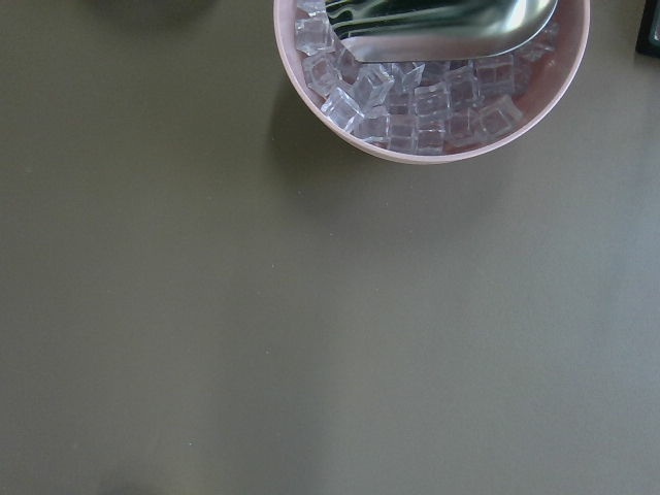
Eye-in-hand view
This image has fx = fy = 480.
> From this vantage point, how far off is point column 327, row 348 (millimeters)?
380
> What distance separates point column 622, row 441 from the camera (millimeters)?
365
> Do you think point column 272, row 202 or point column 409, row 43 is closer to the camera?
point column 409, row 43
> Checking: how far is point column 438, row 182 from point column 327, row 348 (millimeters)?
161
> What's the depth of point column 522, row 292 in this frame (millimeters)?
377
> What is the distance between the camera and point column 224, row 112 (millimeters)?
398
